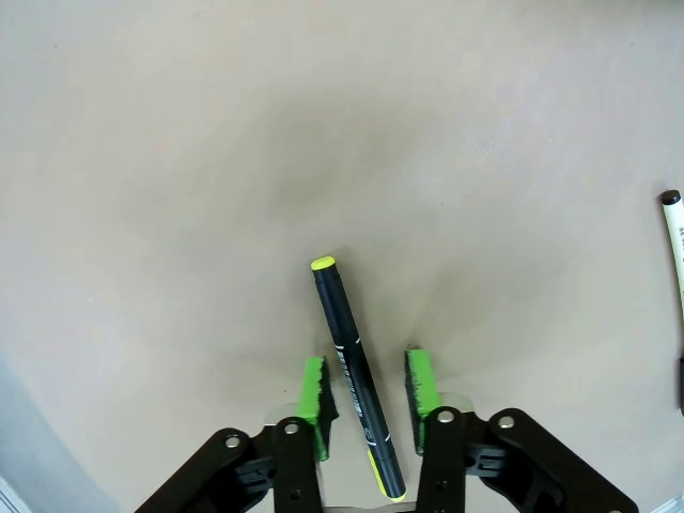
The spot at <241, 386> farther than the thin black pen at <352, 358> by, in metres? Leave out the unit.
0.024
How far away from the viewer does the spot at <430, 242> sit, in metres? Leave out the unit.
0.144
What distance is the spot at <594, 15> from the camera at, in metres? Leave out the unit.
0.109
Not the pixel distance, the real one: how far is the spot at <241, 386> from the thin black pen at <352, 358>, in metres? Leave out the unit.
0.061
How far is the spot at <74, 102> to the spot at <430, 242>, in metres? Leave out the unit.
0.174
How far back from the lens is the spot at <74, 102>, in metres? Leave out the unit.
0.143
